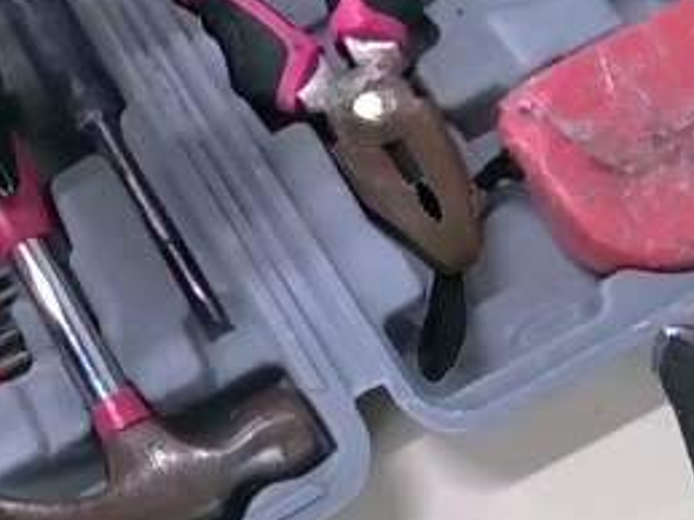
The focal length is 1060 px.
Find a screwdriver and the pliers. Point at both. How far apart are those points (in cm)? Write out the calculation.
Screwdriver: at (57, 46), depth ≈ 27.5 cm
Pliers: at (389, 135), depth ≈ 25.0 cm
Gap in the image plane ≈ 8.6 cm
Depth gap = 27.5 − 25.0 = 2.5 cm
Straight-line distance = √(gap in the image plane² + depth gap²) = √(8.6² + 2.5²) = 9.0 cm
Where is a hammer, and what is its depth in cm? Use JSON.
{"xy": [170, 489], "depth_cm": 23.0}
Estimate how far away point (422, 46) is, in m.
0.26
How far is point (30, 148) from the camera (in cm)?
27.0
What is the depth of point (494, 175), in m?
0.25
